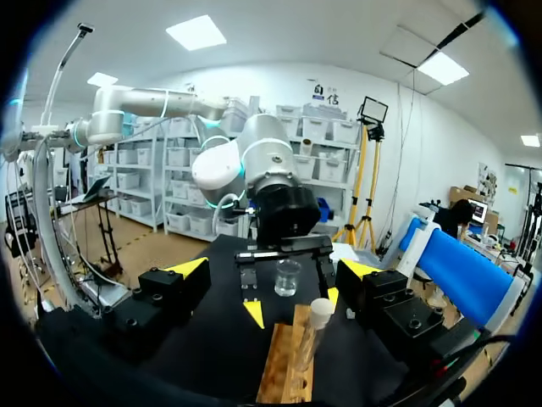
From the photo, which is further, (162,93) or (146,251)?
(146,251)

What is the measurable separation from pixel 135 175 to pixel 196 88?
179.8 centimetres

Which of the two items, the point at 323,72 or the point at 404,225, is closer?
the point at 404,225

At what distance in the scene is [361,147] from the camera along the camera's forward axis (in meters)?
1.57

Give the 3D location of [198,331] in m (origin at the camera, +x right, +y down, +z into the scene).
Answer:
(-0.156, 0.272, 0.266)

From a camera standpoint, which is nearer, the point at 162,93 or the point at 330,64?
the point at 162,93

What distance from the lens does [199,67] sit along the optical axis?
220.2 cm

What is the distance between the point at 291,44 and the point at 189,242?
2.88 meters

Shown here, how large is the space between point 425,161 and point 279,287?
2.94m

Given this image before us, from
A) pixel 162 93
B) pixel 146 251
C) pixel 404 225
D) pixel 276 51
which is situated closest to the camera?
pixel 404 225

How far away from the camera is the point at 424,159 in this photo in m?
2.00

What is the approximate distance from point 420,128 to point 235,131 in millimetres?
2741

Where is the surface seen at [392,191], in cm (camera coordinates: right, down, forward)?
(168.7, -9.8, 216.0)

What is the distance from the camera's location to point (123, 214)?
2363 mm

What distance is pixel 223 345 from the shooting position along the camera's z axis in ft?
0.80

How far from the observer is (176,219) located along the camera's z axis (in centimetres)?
205.7

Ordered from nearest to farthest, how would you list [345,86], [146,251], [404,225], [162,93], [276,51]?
1. [404,225]
2. [162,93]
3. [146,251]
4. [276,51]
5. [345,86]

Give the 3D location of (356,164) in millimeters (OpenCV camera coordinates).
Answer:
(991, -403, 1995)

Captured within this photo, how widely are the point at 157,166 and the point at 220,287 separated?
2.60 metres

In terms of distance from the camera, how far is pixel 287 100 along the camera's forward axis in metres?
2.17

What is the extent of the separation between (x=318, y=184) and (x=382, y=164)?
1.14 meters

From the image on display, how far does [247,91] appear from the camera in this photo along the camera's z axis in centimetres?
220.9

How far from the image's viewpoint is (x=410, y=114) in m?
1.89
